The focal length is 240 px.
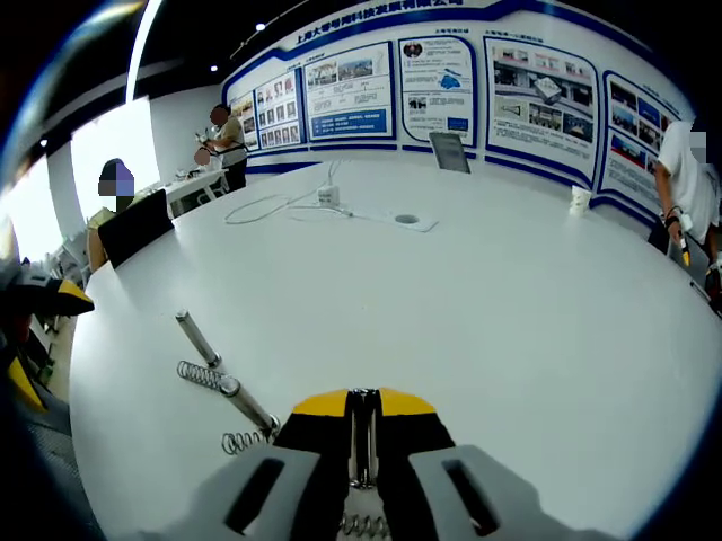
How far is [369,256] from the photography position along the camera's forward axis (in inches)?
11.73

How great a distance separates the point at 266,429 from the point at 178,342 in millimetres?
146

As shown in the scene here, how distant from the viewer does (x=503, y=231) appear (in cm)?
35.5

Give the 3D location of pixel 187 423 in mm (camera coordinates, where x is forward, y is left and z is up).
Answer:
(116, 135, -110)

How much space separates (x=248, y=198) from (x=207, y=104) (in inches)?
180.74

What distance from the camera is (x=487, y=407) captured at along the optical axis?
5.11 inches

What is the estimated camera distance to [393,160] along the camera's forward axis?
83.23 inches

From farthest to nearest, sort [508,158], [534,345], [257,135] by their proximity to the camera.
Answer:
1. [257,135]
2. [508,158]
3. [534,345]

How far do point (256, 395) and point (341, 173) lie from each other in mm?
792

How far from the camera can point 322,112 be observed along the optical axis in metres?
2.19

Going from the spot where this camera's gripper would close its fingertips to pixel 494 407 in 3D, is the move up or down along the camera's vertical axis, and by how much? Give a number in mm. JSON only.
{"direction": "down", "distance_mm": 27}

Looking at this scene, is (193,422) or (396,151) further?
(396,151)

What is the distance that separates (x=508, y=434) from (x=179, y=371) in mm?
266

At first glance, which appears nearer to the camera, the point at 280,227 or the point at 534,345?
the point at 534,345

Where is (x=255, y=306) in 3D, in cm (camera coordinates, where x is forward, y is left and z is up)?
(22.8, 11.4, -2.9)

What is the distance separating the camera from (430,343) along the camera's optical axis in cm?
18.2

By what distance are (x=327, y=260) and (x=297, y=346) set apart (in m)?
0.13

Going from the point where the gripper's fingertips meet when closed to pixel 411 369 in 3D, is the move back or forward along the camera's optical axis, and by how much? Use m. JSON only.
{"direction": "forward", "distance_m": 0.039}

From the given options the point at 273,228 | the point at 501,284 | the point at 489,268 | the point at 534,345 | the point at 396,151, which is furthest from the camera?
the point at 396,151

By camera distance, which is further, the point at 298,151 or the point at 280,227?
the point at 298,151

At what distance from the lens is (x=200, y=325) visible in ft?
0.67

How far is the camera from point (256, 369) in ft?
0.54

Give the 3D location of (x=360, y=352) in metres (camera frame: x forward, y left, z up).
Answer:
(0.179, 0.004, -0.058)

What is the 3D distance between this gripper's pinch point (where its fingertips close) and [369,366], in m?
0.04

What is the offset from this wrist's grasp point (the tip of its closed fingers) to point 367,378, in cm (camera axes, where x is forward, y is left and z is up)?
(3.4, 0.3, -1.0)

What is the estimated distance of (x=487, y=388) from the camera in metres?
0.14

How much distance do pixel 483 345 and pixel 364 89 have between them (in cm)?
250.9
